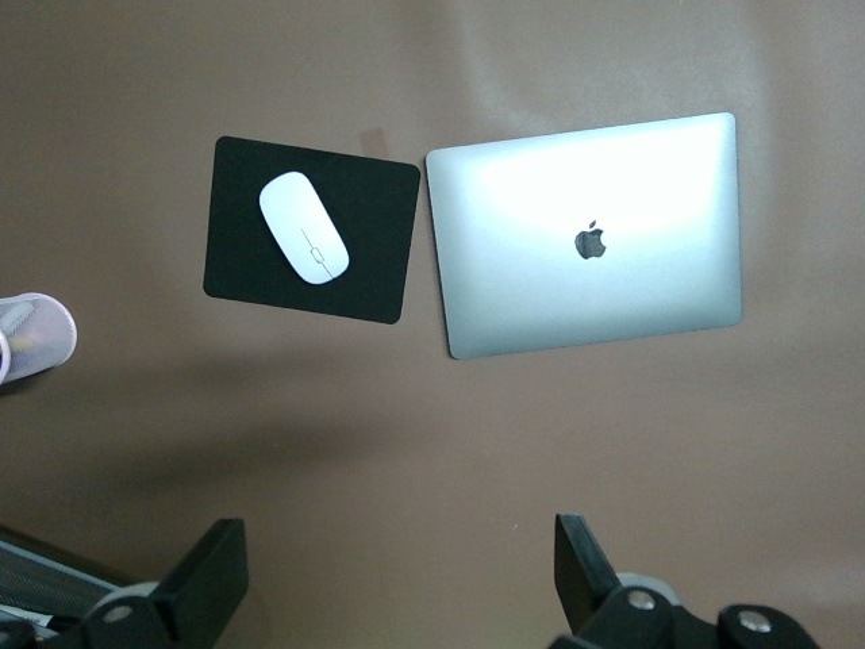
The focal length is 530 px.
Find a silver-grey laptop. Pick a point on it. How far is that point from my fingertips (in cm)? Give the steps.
Where the fingertips would meet: pixel (403, 528), depth: about 16.4 cm
Silver-grey laptop: pixel (581, 237), depth: about 52.4 cm
Forward = object depth - fingertip depth = 52.4 - 16.4 = 36.0 cm
Right of the fingertips: about 15.6 cm
Down from the fingertips: about -15.5 cm
Distance = sqrt(forward^2 + right^2 + down^2) = sqrt(36.0^2 + 15.6^2 + (-15.5)^2) = 42.2 cm
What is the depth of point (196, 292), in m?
0.54
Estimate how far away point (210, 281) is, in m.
0.54
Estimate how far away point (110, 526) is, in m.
0.59
